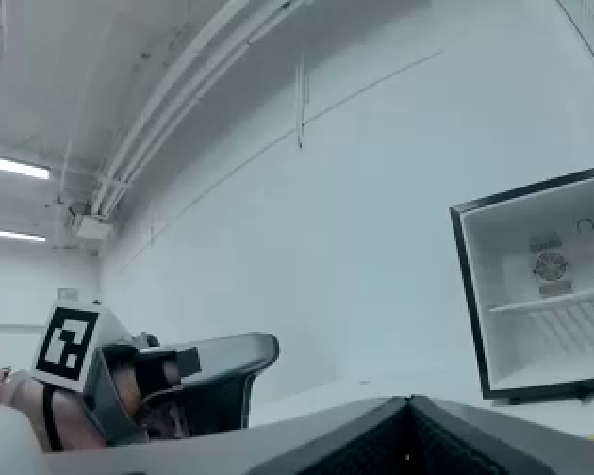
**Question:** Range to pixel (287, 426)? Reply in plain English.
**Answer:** Roughly 8.2 cm.

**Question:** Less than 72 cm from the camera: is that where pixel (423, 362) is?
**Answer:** Nope

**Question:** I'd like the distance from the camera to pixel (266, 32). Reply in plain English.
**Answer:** Looks like 179.9 cm.

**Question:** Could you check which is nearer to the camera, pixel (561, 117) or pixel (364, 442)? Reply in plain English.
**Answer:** Pixel (364, 442) sits closer.

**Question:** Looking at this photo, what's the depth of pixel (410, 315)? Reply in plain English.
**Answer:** It's about 98.8 cm away.

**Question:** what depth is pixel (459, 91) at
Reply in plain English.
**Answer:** Looks like 98.6 cm.

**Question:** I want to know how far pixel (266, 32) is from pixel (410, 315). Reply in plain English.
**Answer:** About 195.8 cm, straight-line.

